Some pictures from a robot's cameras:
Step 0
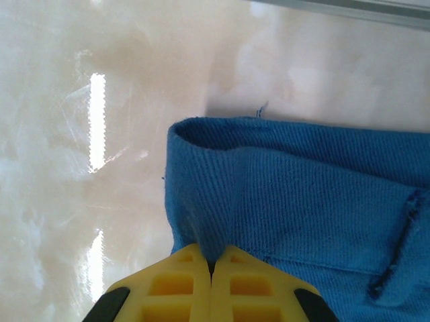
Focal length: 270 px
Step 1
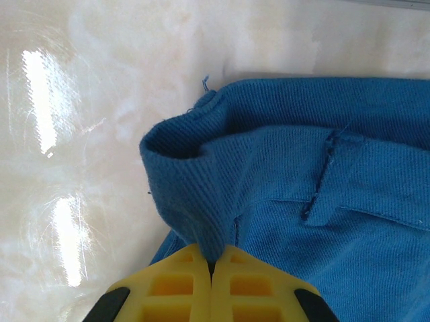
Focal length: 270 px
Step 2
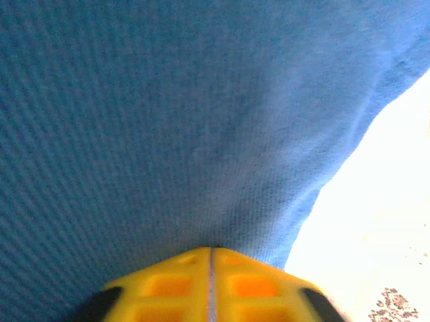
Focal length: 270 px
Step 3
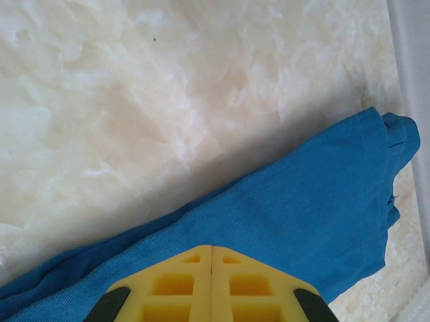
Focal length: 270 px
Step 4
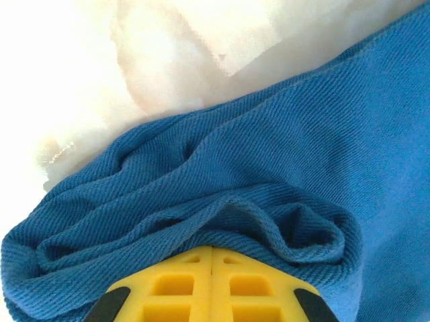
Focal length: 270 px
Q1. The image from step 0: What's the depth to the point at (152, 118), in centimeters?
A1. Approximately 9.8 cm.

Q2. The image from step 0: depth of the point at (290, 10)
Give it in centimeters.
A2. Approximately 8.7 cm.

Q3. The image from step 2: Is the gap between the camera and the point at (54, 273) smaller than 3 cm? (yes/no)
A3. No.

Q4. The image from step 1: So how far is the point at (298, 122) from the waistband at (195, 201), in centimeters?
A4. Approximately 6.6 cm.

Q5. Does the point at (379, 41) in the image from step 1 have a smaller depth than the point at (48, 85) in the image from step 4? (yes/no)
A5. No.

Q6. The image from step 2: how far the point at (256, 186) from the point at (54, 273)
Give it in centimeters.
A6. Approximately 6.8 cm.

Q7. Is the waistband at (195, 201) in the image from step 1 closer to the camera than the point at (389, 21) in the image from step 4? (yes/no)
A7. Yes.

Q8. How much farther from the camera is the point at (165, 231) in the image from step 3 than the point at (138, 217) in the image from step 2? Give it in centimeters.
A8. 10.6 cm.

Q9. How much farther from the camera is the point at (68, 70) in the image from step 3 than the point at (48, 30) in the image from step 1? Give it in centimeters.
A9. 6.1 cm.

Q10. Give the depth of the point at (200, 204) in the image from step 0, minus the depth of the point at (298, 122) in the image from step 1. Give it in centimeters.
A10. -3.9 cm.

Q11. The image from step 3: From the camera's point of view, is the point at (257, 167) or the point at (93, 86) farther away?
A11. The point at (257, 167).

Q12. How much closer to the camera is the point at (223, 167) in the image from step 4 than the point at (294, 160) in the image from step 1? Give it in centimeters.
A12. 2.8 cm.

